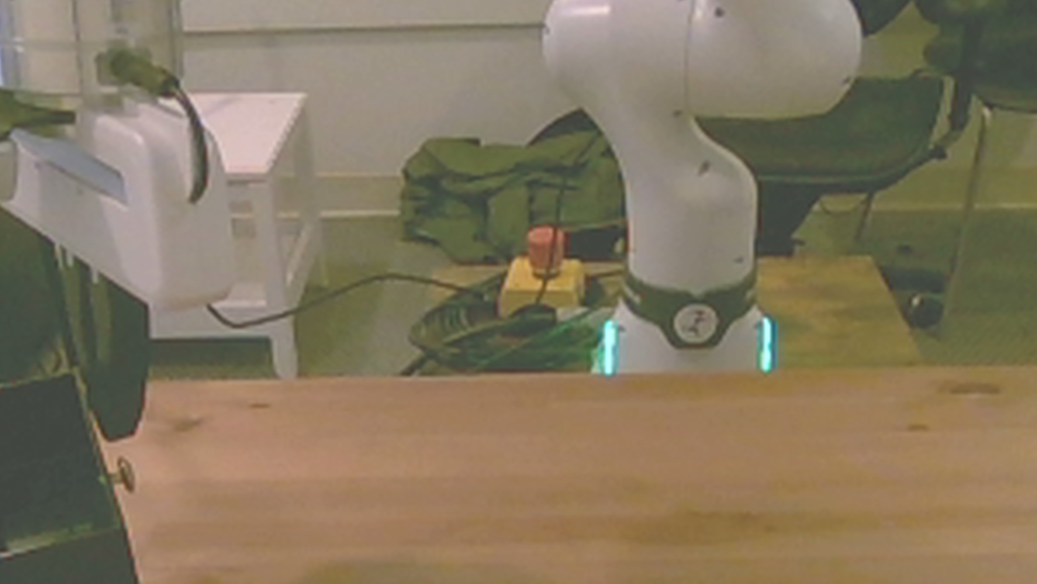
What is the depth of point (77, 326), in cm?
65.1
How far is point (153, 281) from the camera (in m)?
0.550
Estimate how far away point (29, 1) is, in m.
0.536
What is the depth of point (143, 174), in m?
0.532
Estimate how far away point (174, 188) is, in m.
0.536
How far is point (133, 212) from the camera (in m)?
0.548
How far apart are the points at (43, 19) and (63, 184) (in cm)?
8.0
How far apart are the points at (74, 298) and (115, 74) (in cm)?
12.9
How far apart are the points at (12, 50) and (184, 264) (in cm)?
11.2
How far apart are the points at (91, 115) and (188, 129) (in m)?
0.059
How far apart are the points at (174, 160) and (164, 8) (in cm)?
7.8
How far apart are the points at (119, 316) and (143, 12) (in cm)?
14.2
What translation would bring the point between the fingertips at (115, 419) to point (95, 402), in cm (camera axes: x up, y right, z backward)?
0.8, -0.6, 1.4
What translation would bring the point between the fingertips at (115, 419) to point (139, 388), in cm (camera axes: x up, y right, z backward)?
1.5, 1.6, 1.3
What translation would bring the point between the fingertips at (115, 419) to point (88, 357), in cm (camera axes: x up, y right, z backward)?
2.9, -0.7, 2.3
